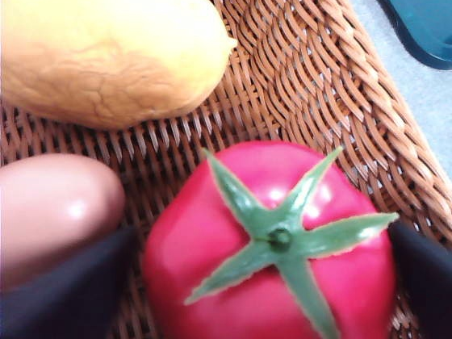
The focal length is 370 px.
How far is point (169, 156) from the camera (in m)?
0.174
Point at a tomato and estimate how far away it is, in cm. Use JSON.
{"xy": [327, 286], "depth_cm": 9.5}
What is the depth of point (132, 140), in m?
0.175
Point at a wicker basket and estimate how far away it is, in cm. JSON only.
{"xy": [307, 81], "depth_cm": 16.3}
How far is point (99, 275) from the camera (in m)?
0.099
